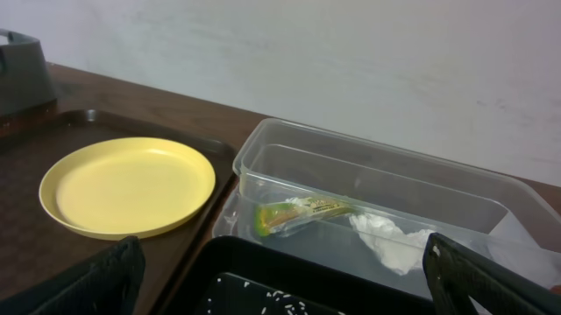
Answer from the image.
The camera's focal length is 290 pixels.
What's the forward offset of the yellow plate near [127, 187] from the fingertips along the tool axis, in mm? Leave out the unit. 224
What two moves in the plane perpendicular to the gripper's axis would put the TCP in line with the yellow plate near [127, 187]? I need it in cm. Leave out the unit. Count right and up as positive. -18.4, -10.6
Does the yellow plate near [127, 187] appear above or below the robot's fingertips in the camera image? above
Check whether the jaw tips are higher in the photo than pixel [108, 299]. yes
